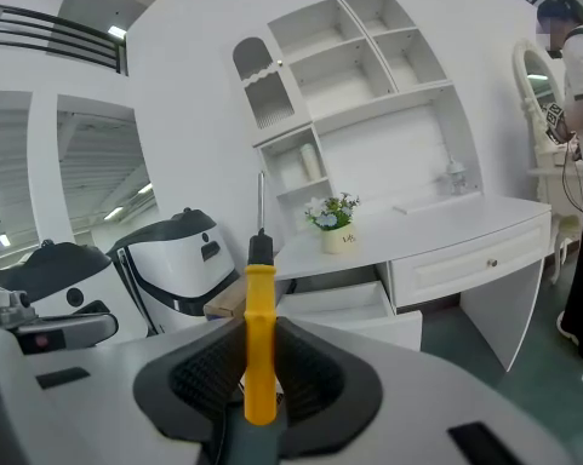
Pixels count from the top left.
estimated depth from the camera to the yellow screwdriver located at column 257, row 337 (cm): 9.8
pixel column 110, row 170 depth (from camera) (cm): 228.8
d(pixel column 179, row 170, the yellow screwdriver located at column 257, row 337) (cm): 150.3
